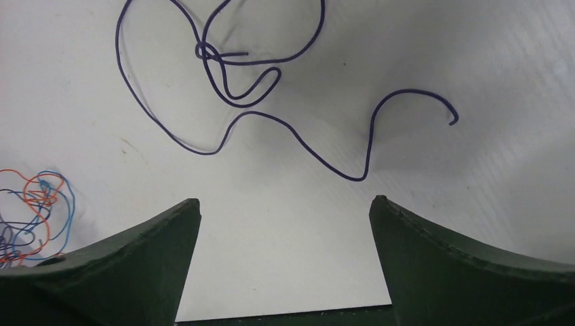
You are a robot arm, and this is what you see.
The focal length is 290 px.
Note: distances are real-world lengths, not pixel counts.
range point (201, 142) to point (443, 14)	168 millimeters
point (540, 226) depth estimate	149 millimeters
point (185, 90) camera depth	197 millimeters
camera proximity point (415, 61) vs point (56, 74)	point (415, 61)
